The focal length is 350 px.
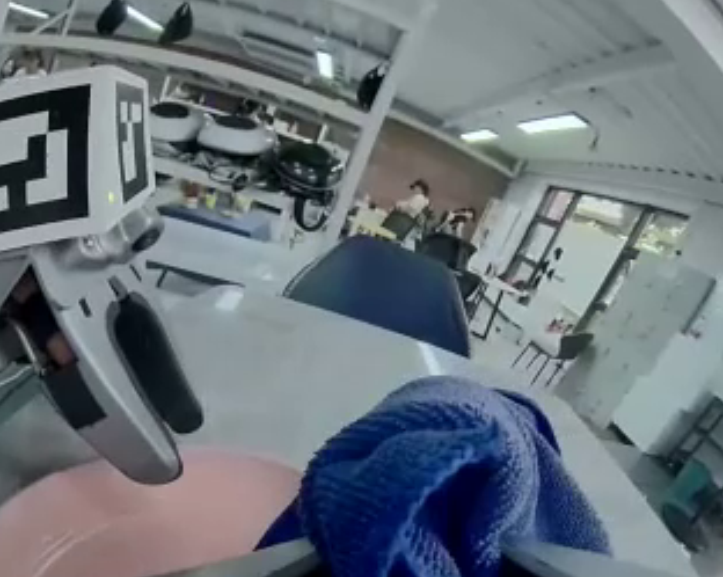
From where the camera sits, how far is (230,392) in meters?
0.306

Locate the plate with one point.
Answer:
[103,513]

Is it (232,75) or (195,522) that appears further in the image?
(232,75)

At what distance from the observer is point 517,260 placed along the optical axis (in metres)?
5.607

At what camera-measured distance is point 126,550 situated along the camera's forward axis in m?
0.140

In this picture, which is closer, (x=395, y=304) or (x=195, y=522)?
(x=195, y=522)

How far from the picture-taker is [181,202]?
89.40 inches

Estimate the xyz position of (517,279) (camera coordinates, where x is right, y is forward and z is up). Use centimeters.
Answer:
(262.7, 560.7, 22.9)

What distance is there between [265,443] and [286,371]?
0.109 metres

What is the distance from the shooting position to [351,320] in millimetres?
546

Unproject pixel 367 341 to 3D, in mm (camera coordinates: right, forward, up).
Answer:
(7, 497, -75)

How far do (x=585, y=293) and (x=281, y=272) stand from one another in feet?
14.228

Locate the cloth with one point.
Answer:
(436, 513)

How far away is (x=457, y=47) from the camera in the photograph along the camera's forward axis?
129.58 inches

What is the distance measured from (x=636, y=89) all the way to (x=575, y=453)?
10.658 ft

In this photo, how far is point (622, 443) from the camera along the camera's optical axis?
2252 mm

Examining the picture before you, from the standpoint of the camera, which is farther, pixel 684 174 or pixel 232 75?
pixel 684 174

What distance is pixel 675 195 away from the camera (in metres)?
3.145

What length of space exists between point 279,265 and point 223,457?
165.7 cm
